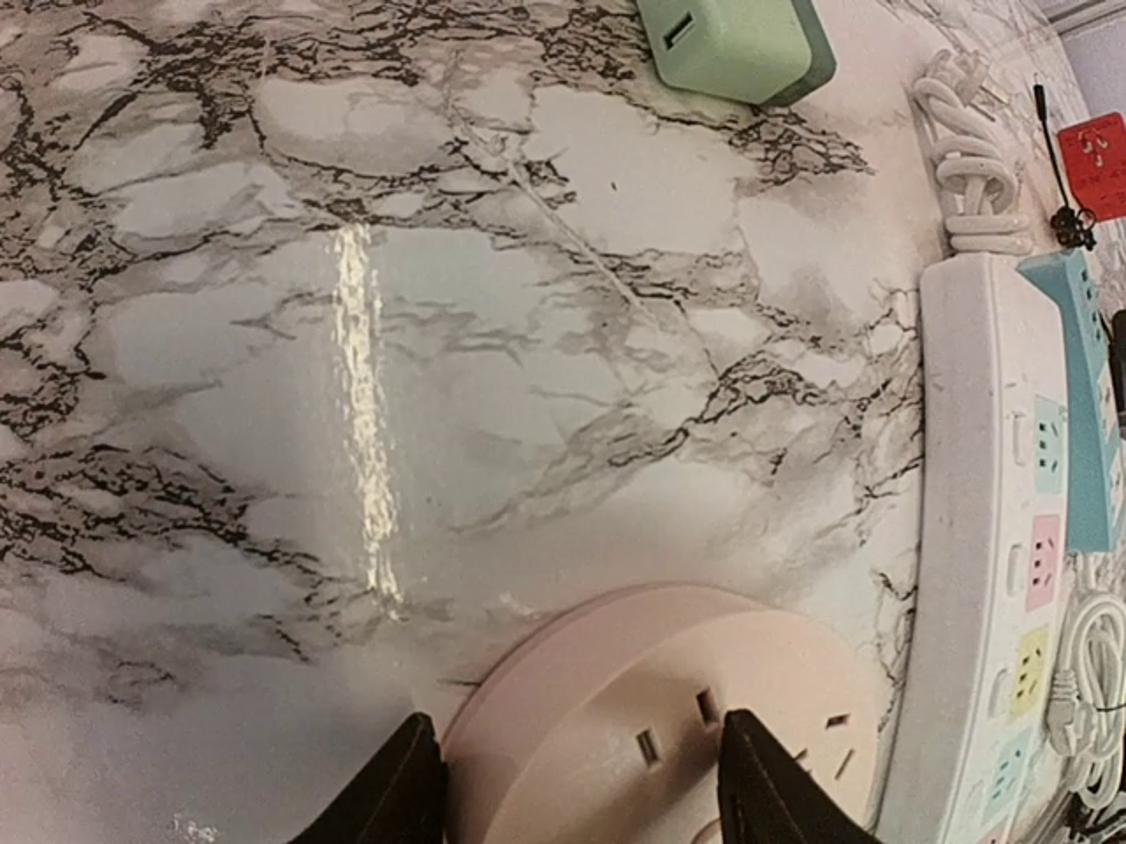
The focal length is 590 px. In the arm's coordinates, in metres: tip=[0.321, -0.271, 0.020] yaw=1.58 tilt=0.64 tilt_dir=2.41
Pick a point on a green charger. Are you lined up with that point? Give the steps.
Green charger: at (748, 51)
Spot straight below the gripper: (580, 742)
Offset right in the image ≈ 0.046 m
Offset up in the image ≈ 0.143 m
Image right, in the arm's axes = (cos(yaw), sin(yaw)) = (cos(1.58), sin(1.58)) = (-0.009, 1.000)
Image up, in the arm's axes = (-sin(yaw), cos(yaw)) = (-1.000, -0.009)
Move = offset right × image right + offset up × image up = 0.046 × (-0.009, 1.000) + 0.143 × (-1.000, -0.009) = (-0.143, 0.045) m
Target = tip + move = (0.321, -0.271) + (-0.143, 0.045) = (0.178, -0.226) m
Distance to move = √((-0.143)² + 0.045²) = 0.150 m
Lined up (within 0.02 m)? 0.150 ≥ 0.02, so no
